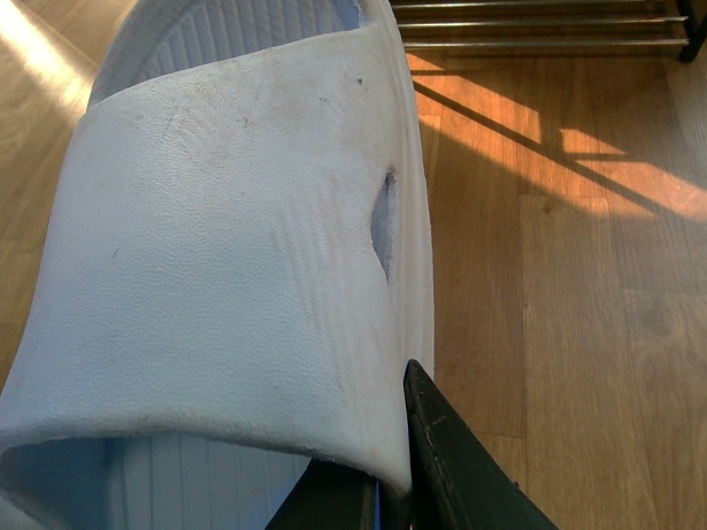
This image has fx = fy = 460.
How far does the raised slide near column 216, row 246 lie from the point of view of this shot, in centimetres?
Looks like 7.4 centimetres.

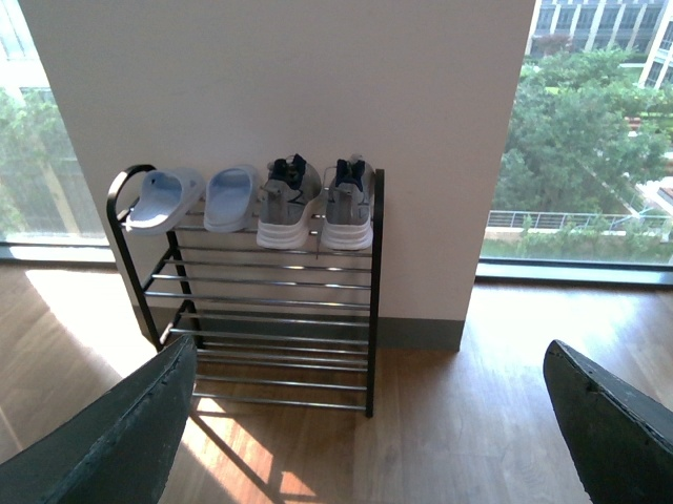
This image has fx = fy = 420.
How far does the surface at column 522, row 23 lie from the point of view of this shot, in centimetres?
Looks like 67.0 centimetres.

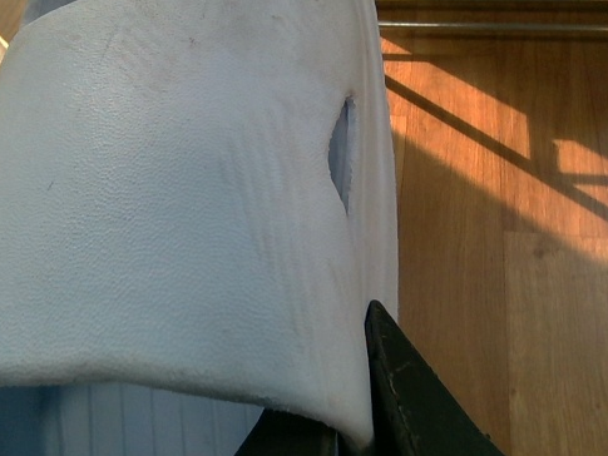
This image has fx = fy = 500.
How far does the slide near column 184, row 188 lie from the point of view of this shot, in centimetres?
Looks like 7.2 centimetres.

